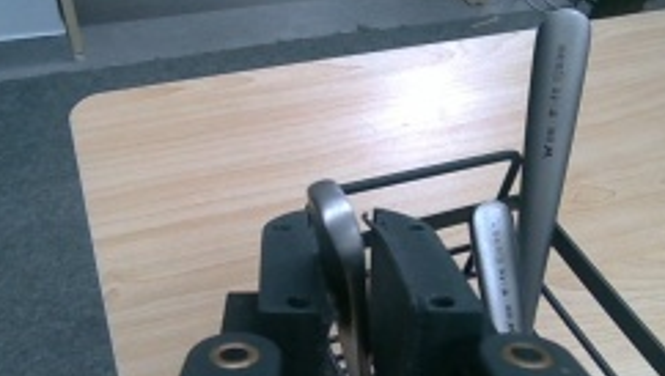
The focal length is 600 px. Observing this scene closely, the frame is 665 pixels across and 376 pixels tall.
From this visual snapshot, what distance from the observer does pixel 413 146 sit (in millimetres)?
408

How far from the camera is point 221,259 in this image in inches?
12.57

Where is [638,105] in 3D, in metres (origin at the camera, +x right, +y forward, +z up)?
(0.229, 0.473, 0.061)

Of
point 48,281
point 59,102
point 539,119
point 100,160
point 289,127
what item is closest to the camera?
point 539,119

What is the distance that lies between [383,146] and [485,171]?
0.221 ft

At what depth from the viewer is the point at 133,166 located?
1.189ft

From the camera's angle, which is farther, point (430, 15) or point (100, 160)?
point (430, 15)

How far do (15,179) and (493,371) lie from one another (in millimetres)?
1259

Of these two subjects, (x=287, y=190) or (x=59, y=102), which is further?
(x=59, y=102)

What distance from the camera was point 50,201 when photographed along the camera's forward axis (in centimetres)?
111.4

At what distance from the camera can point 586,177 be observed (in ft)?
1.333

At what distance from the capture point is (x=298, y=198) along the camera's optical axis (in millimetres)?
360

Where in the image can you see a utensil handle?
[336, 259]

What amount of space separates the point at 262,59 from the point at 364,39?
0.299 m

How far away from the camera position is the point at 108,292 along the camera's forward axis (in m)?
0.295

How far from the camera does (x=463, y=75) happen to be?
47.8 centimetres

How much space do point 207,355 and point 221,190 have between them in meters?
0.292

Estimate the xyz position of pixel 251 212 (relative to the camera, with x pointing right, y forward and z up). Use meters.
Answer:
(-0.048, 0.348, -0.015)
